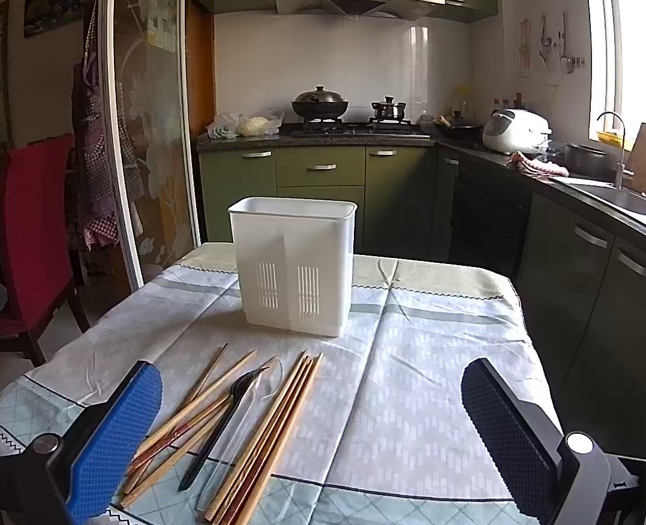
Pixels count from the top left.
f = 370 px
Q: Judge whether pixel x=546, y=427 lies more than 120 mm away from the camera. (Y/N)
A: N
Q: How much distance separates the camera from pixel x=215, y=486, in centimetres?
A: 25.8 cm
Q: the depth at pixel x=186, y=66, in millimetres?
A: 1543 mm
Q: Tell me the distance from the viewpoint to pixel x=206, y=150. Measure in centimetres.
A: 177.7 cm
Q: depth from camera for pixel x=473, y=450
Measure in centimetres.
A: 28.9 cm
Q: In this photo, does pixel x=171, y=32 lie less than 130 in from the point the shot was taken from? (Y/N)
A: Y
